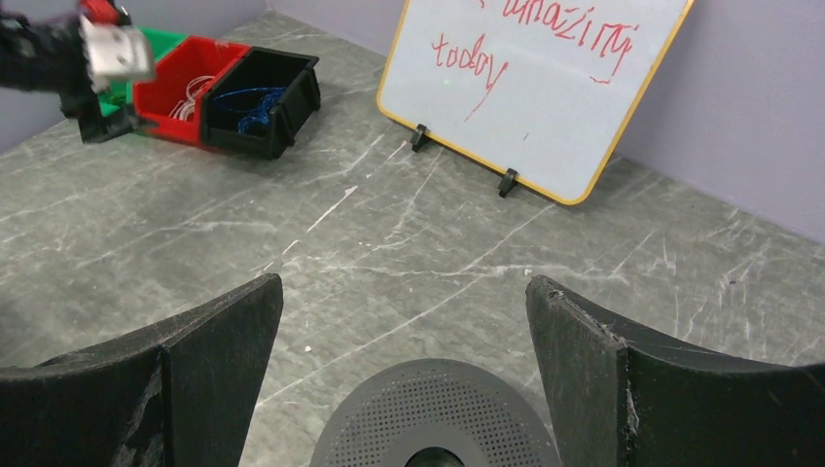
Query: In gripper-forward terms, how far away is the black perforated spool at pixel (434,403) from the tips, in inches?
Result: The black perforated spool at pixel (434,403): 1.5 in.
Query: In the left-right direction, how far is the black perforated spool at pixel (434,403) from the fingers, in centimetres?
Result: Approximately 1.8 cm right.
